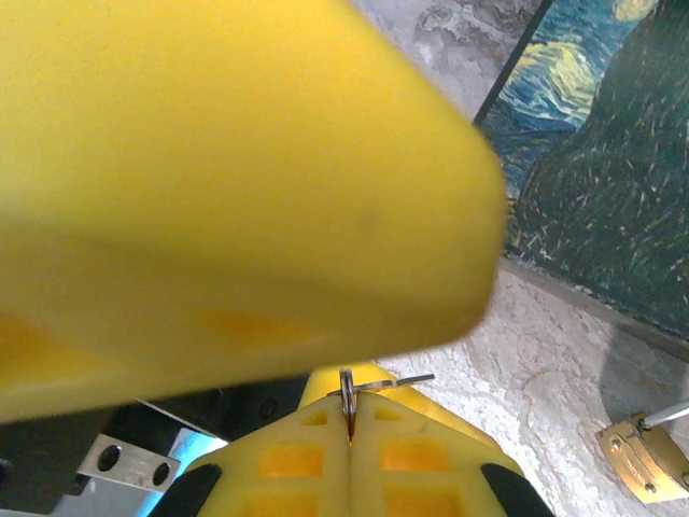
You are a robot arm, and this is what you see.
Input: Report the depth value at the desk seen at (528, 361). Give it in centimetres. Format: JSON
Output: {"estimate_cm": 21.5}
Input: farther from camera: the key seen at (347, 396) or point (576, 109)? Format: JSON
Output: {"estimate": "point (576, 109)"}
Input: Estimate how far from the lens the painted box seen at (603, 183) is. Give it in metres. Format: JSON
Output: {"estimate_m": 0.137}
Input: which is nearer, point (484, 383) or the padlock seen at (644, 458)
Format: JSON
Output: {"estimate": "padlock seen at (644, 458)"}
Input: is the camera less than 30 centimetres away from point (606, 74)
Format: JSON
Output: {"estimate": true}
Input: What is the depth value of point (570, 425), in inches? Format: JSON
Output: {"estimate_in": 7.8}
